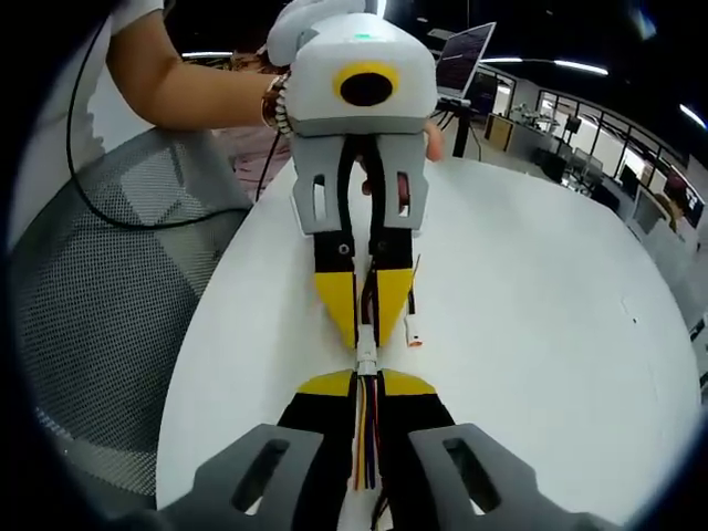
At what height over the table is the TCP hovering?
3.2 cm
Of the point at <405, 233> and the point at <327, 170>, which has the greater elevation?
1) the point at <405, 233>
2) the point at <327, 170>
2) the point at <327, 170>
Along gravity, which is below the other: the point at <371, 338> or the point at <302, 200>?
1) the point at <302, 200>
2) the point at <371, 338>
2) the point at <371, 338>
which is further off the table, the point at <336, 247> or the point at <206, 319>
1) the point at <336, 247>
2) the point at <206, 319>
1) the point at <336, 247>
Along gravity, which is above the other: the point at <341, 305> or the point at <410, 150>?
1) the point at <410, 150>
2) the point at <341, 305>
1) the point at <410, 150>
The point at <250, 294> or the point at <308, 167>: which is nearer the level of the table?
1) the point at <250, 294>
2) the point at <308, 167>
1) the point at <250, 294>
